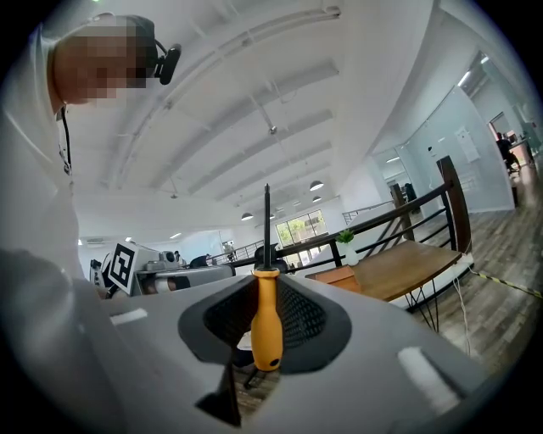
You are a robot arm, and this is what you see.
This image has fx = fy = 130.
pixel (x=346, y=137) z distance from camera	297.8 centimetres
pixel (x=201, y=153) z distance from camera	313.8 centimetres
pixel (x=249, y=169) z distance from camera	468.9 centimetres
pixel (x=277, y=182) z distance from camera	615.5 centimetres
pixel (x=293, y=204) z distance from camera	754.8 centimetres
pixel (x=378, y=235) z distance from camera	215.5 centimetres
